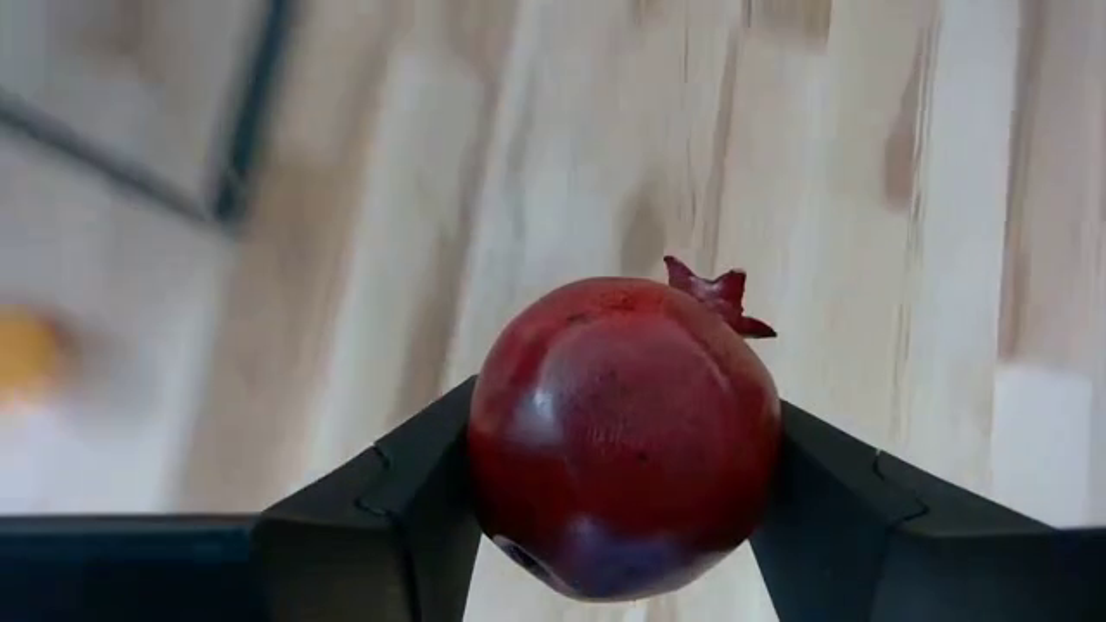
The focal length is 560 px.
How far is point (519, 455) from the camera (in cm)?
7.4
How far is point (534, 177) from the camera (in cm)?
22.0
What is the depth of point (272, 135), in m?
0.211
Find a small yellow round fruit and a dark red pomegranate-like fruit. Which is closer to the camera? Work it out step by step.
Small yellow round fruit: at (31, 348), depth: about 18.1 cm
Dark red pomegranate-like fruit: at (624, 425), depth: about 7.2 cm
Depths: 7.2 < 18.1
Closer: dark red pomegranate-like fruit
